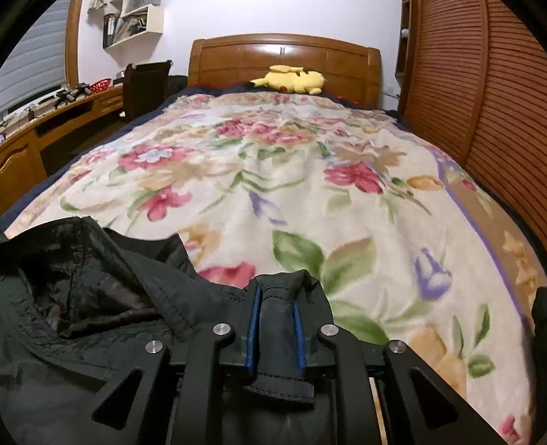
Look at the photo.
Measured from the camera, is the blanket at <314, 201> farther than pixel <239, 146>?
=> no
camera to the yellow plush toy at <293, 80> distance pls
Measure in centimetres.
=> I'd estimate 115.2 centimetres.
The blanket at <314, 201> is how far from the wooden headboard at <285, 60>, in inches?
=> Around 53.8 inches, point to point.
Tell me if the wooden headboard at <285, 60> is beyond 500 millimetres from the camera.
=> yes
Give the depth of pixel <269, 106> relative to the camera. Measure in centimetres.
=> I'd estimate 103.5 centimetres.
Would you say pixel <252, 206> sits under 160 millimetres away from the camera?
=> no
